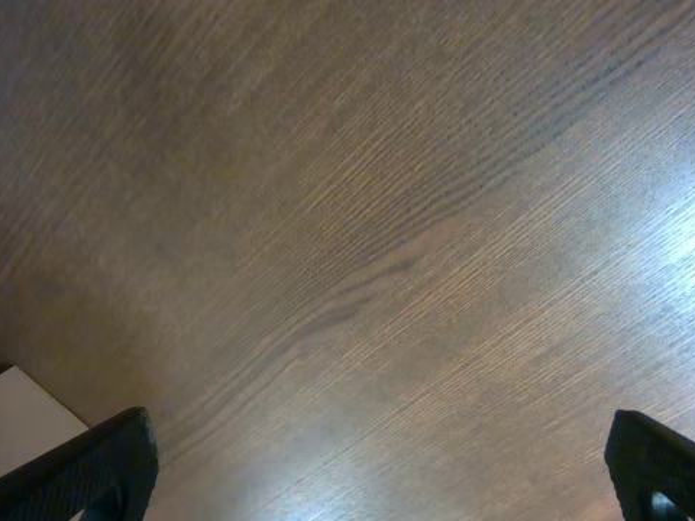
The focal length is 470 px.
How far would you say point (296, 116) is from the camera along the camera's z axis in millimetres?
265

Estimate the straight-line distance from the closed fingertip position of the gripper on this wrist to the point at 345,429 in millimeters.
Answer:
251

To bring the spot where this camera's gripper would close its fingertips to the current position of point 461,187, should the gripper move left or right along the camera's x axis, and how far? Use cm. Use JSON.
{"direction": "right", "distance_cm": 5.7}

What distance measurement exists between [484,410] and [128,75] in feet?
0.979

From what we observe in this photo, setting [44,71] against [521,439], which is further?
[521,439]

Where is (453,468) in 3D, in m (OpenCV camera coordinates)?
(0.076, 0.147, 0.327)

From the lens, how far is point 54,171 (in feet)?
0.993

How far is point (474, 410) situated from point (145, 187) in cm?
25.3

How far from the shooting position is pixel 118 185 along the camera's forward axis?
29.8cm

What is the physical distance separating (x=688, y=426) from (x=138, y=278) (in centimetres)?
37.1

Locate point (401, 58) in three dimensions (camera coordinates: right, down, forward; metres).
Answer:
(0.029, -0.106, 0.245)

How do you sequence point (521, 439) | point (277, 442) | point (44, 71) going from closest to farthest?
point (44, 71) < point (521, 439) < point (277, 442)

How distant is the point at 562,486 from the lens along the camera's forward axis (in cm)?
31.7

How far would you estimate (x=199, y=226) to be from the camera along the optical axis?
0.298m

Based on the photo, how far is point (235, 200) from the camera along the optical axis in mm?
288

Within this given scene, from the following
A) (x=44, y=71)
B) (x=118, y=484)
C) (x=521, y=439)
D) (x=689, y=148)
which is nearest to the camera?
(x=118, y=484)

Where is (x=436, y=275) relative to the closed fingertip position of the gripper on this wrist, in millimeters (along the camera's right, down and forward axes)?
(47, -25, 187)

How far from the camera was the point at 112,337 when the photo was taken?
1.110ft

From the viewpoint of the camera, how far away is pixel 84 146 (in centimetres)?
29.3

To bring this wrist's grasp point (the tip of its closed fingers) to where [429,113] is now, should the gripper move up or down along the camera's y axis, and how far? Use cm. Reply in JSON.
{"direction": "up", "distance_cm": 11.4}

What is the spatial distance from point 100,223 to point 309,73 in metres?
0.165

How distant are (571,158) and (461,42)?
85mm

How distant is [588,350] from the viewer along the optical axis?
0.919ft

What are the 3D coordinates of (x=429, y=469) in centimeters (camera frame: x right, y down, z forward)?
(5.9, 14.9, 33.1)

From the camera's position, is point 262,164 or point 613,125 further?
point 262,164

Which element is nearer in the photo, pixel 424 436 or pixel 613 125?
pixel 613 125

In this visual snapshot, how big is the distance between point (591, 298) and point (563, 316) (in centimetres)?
1.9
